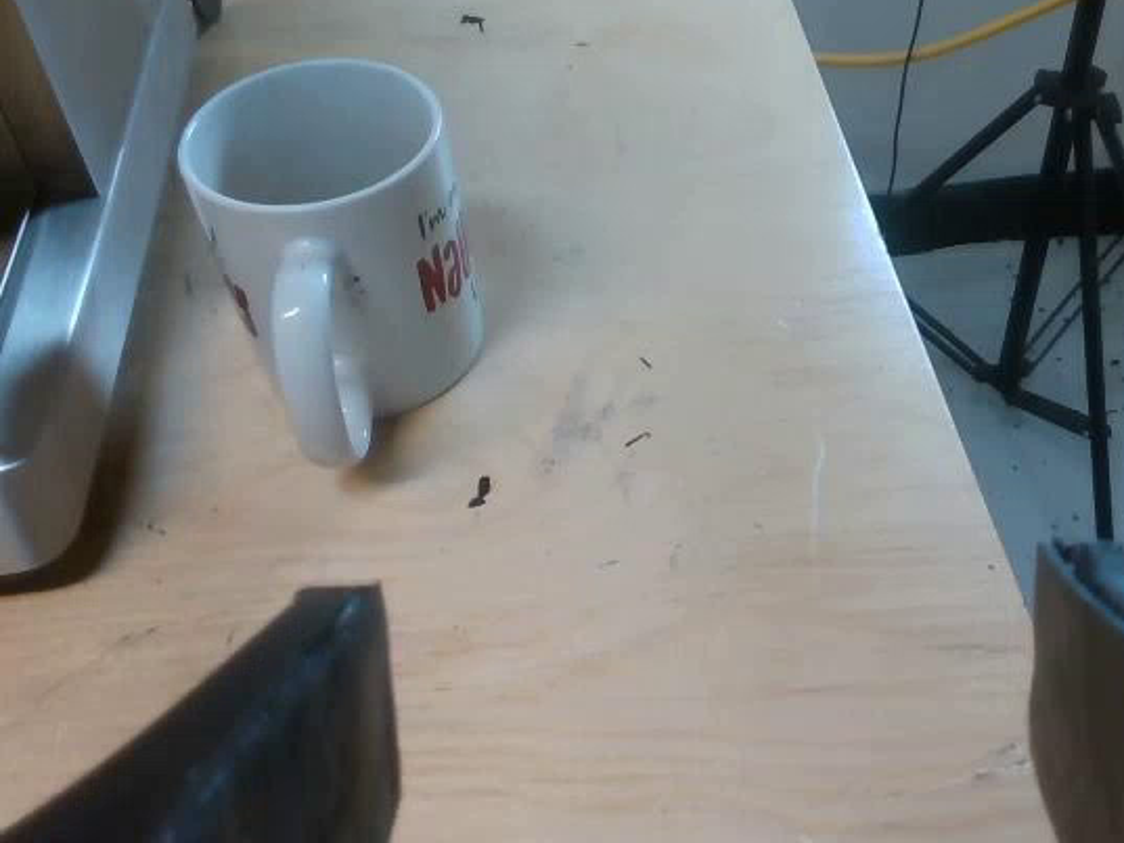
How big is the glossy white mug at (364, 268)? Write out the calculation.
True span ≈ 12.4 cm
Edge pixels: (277, 65), (424, 405)
Span in pixels = sqrt((424 - 277)^2 + (405 - 65)^2) = 370 px
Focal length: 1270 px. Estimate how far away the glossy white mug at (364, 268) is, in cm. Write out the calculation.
Distance = focal length * true span / span in pixels = 1270 * 12.4 / 370 = 42.6 cm
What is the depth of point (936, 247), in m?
1.63
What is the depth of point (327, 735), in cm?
9.6
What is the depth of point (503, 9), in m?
0.64
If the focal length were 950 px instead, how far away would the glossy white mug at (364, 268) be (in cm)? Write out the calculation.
Distance = focal length * true span / span in pixels = 950 * 12.4 / 370 = 31.8 cm
